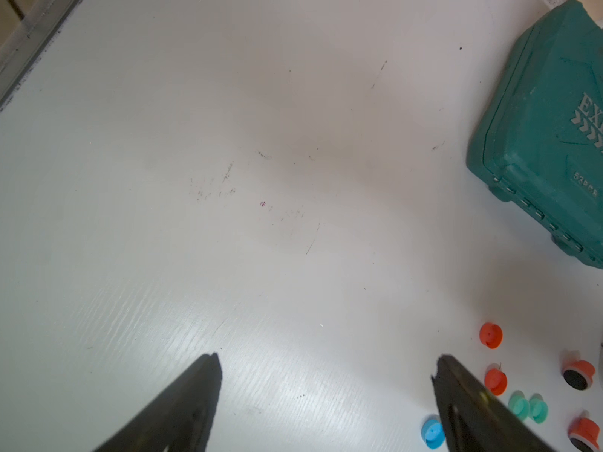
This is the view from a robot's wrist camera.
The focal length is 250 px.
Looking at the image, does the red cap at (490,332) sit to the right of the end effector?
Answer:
yes
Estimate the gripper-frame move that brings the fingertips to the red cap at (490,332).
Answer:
right by 8 inches, down by 6 inches, forward by 6 inches
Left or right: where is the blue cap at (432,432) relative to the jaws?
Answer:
right
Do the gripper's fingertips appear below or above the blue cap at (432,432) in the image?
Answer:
above
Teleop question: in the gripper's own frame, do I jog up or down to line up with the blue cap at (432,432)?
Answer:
down
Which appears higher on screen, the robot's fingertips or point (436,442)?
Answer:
the robot's fingertips
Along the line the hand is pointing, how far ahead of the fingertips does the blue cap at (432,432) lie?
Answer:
about 4 inches
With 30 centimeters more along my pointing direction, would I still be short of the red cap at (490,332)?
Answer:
no
